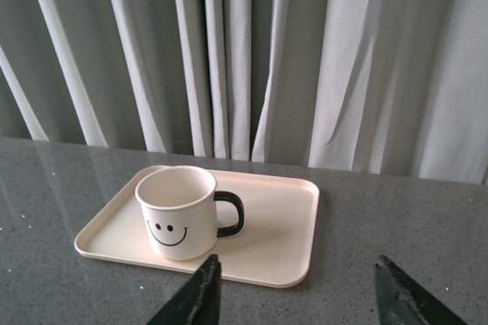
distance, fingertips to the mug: 0.389 meters
